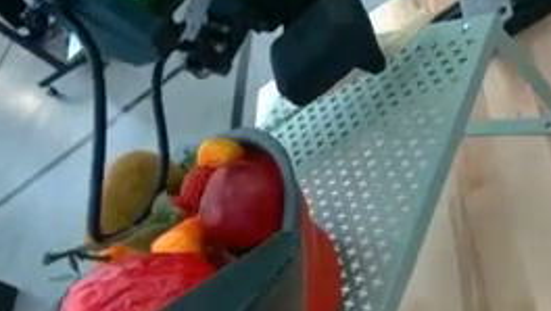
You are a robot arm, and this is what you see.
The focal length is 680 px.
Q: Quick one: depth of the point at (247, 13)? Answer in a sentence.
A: The point at (247, 13) sits 0.426 meters from the camera.
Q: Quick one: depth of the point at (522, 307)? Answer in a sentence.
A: The point at (522, 307) has a depth from the camera of 0.467 meters.
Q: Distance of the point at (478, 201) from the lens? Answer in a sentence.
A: From where the picture was taken, the point at (478, 201) is about 0.548 meters away.
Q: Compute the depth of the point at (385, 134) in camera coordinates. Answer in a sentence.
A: The camera sees the point at (385, 134) at a depth of 0.462 meters.
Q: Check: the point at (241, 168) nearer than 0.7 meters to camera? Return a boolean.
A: true
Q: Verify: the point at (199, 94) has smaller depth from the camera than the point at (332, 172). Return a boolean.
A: false
